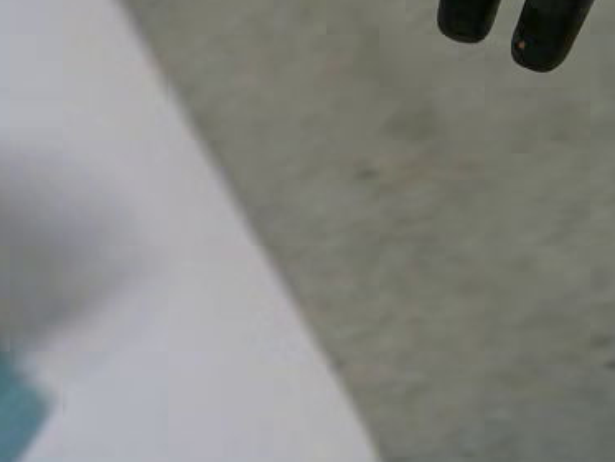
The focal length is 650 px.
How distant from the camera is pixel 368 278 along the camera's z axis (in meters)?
0.55

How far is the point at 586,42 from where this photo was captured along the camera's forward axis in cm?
47.6

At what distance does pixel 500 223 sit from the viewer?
51.9 cm

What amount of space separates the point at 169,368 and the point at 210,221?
0.560 ft

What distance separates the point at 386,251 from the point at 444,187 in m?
0.07

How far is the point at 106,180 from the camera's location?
0.37 metres

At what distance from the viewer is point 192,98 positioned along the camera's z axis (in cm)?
52.7

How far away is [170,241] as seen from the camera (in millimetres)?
403

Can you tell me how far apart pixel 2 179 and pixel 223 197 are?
0.817ft

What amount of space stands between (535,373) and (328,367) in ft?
0.55

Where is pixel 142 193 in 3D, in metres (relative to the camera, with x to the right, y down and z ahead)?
(-0.103, -0.023, 0.399)

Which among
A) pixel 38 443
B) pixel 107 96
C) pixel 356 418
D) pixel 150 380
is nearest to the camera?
pixel 38 443

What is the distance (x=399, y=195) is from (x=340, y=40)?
13.0 cm

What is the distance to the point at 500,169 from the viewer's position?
0.51 m

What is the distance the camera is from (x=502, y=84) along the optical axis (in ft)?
1.61

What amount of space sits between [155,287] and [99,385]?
3.73 inches

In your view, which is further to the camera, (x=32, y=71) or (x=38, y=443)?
(x=32, y=71)

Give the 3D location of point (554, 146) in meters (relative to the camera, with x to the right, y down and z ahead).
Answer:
(0.185, -0.064, 0.498)

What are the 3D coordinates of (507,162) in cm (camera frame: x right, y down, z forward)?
(15.2, -5.3, 50.7)

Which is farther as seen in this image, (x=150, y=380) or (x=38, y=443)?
(x=150, y=380)

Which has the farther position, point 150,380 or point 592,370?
point 592,370

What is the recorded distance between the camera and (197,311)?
0.39 metres

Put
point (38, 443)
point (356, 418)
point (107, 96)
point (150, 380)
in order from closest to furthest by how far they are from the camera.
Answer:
1. point (38, 443)
2. point (150, 380)
3. point (107, 96)
4. point (356, 418)
